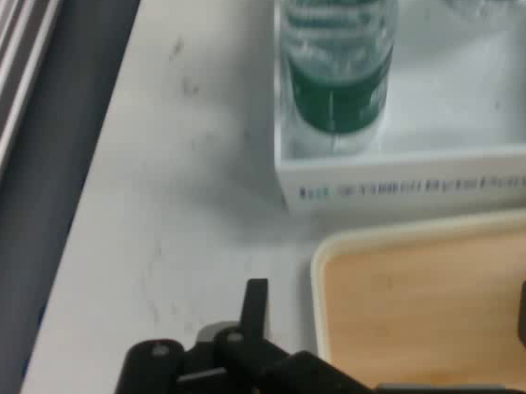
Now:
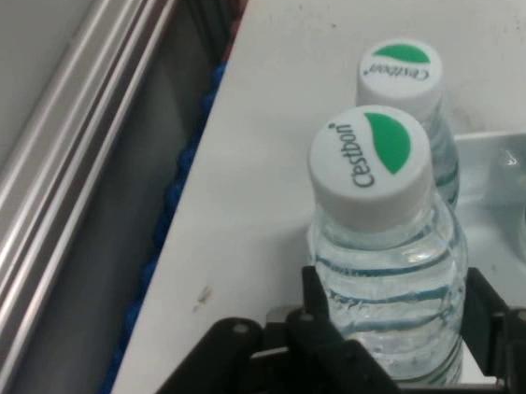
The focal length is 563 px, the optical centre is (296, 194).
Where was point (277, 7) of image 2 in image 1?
out of view
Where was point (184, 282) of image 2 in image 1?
[157, 45]
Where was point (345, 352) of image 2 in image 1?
on the gripper
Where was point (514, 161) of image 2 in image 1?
out of view
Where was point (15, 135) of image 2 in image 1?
out of view
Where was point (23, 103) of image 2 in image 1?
out of view
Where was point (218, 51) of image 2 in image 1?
out of view
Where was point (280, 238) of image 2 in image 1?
[241, 7]
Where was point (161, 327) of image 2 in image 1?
[139, 81]
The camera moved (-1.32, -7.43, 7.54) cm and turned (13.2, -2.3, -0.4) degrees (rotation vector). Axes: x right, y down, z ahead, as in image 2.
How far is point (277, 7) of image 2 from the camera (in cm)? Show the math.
In image 1: out of view, so can't triangulate
Depth by eye: about 53.7 cm
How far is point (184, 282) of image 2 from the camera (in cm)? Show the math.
In image 1: (157, 45)
Lens distortion: small
With the camera's turn undone = (157, 45) rotated by (-13.2, 2.3, 0.4) degrees = (186, 178)
Disparity in y = 178 - 282 = -104 px
Pixels from centre = 178 - 194 = -16 px
Depth = (focal length * move down - pixels from centre * move ahead) / disparity = (563 * (-7.43) - (-16) * 7.54) / (-104) = (-4183.09 - (-120.64)) / (-104) = -4062.45 / (-104) = 39.1 cm
